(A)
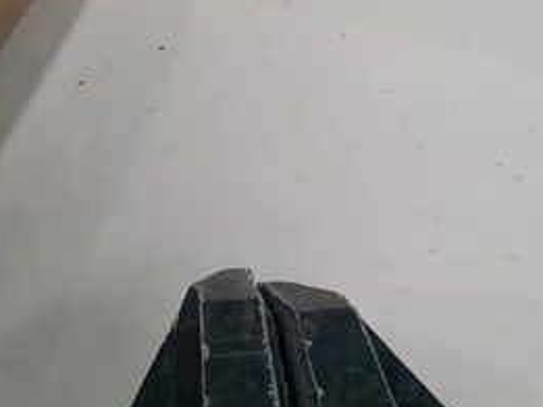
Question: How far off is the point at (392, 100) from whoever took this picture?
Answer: 20 centimeters.

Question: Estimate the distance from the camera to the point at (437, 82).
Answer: 20 centimeters.

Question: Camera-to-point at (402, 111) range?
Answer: 19 centimeters.

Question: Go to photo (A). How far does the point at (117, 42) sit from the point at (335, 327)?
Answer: 14 centimeters.

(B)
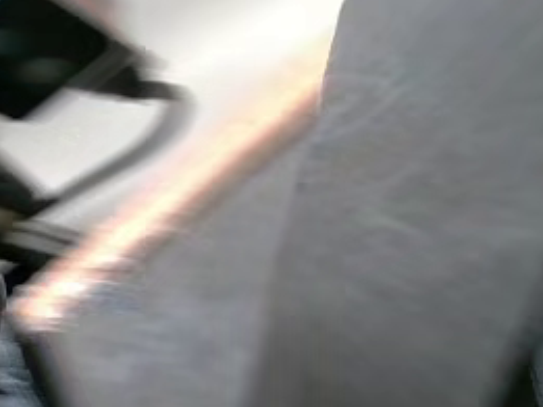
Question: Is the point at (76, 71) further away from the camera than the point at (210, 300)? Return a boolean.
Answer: True

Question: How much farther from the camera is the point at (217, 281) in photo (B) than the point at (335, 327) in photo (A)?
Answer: 5 centimeters.

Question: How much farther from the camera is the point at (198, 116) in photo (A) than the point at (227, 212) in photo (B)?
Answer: 6 centimeters.

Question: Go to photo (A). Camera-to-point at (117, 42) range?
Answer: 21 centimeters.

